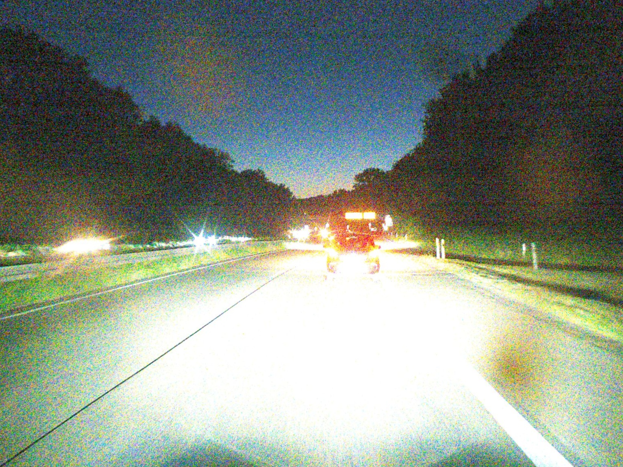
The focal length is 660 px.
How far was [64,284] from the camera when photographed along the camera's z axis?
16.0m

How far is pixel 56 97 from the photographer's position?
53.9 meters

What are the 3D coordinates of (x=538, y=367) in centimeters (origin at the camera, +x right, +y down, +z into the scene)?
(264, 148, 756)

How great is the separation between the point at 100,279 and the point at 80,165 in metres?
46.5

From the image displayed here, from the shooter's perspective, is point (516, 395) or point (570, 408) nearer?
point (570, 408)

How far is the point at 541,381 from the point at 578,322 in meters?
5.24

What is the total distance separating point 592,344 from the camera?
30.4 feet

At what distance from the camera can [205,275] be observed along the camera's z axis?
23450mm

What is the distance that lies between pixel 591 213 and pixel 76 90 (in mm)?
41786

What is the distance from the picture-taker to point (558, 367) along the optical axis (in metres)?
7.52

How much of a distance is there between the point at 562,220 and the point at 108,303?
3440cm

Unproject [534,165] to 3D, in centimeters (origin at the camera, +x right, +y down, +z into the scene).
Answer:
(1488, -430, 4319)

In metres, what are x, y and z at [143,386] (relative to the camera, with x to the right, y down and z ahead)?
(-1.64, 1.43, 6.52)

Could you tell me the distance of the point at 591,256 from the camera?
35.0 metres

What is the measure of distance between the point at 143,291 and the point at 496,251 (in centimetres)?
3223

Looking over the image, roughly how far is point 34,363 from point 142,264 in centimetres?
1707

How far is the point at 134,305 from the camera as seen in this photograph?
542 inches

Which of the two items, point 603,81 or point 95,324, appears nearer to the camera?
point 95,324

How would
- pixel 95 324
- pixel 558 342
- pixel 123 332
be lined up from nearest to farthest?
pixel 558 342 → pixel 123 332 → pixel 95 324

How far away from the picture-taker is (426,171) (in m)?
74.8

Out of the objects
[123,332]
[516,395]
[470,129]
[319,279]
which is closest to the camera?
[516,395]

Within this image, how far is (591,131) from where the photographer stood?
120 feet

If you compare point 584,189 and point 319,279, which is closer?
point 319,279
